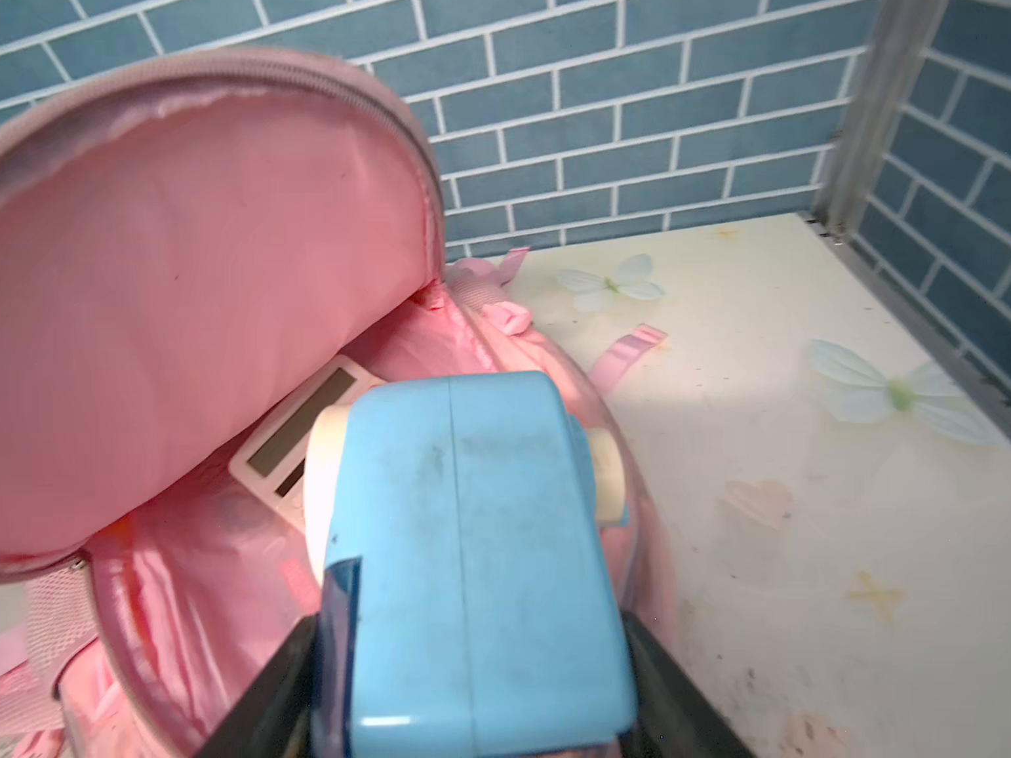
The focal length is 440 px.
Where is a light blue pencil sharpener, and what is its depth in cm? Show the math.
Location: (476, 570)
Edge pixels: (323, 575), (604, 559)
Size in the image = √((604 - 323)² + (575 - 559)²) = 281 px
Actual size ≈ 5.6 cm
Depth = focal length · actual size / size in the image = 440 · 5.6 / 281 = 8.8 cm
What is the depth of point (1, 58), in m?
0.480
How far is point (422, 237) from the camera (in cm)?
27.0
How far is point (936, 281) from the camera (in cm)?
39.8
